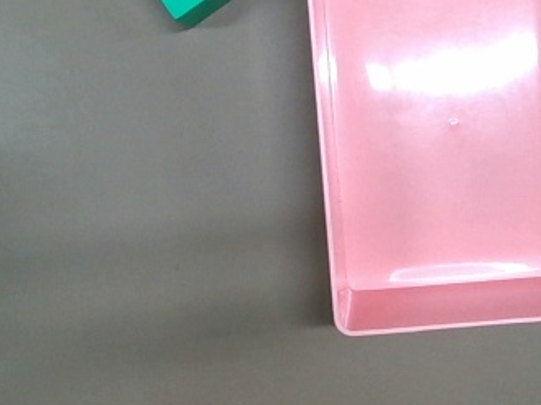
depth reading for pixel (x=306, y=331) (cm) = 61
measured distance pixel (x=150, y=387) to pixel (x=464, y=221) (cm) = 34
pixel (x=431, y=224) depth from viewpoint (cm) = 58
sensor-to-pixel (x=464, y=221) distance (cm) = 58
